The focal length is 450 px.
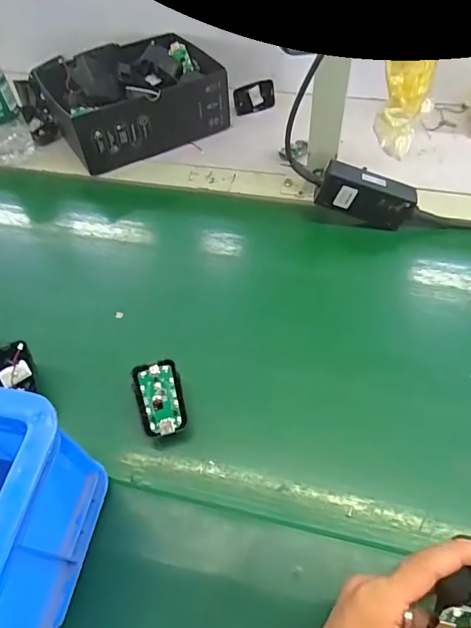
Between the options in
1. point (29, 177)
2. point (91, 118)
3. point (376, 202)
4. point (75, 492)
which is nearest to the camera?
point (75, 492)

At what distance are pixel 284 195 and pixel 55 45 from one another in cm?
76.5

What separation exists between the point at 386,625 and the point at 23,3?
3.942 ft

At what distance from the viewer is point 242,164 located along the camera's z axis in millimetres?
671

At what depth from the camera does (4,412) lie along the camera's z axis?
28.2 cm

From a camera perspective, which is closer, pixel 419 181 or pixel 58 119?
pixel 419 181

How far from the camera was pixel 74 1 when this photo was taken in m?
1.026

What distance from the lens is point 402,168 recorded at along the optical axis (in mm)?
658

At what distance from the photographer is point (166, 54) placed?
0.748 metres

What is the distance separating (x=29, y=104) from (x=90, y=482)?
2.272ft

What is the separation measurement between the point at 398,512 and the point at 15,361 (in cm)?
38.0

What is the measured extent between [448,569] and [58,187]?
768 millimetres

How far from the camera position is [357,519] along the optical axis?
377 mm

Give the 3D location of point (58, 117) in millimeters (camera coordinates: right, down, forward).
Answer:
(-289, -322, 740)

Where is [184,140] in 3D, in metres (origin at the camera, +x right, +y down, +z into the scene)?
(-0.080, -0.274, 0.712)

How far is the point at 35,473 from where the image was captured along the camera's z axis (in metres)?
0.261

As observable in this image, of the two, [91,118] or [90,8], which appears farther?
[90,8]

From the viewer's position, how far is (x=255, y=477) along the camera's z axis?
403mm

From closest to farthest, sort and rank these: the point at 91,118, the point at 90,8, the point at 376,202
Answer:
1. the point at 376,202
2. the point at 91,118
3. the point at 90,8

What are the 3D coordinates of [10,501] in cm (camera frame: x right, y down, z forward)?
(-12.6, 10.5, 25.3)

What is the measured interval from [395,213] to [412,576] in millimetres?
414

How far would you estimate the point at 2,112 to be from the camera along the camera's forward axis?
0.652 m

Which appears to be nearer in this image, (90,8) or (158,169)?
(158,169)
